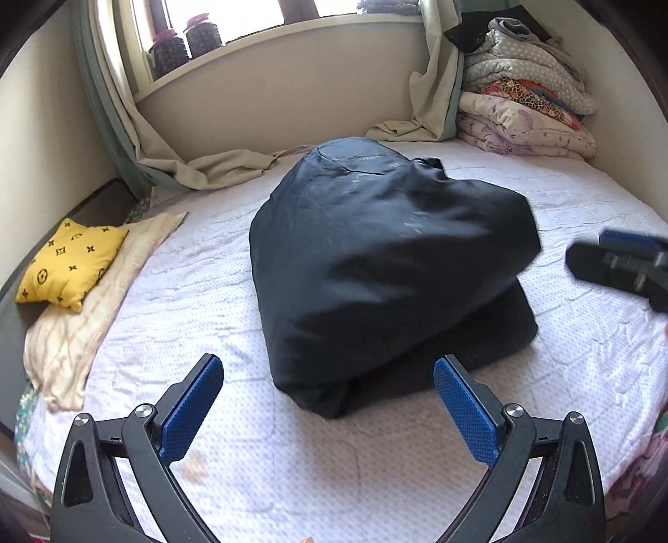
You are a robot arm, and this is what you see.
### Report the depth value at the surface at (463, 119). Measure in mm. Digits only.
656

### How much distance separates the camera from the surface at (449, 432) (mm)? Digits only.
196

### What is the true 3D distance from the surface at (449, 432) to the surface at (182, 370) (mm)? Digits only.
335

### Depth reading at the surface at (322, 69) (mm)? Digits only.
696

### Is the surface at (159, 370) more than 200 millimeters from where the picture was taken?
yes

### Roughly how much farther back than the surface at (117, 314) is the surface at (198, 224) (mm)? Digits only.
189

### please estimate depth for the surface at (182, 370)
Measure in mm. Digits only.
307

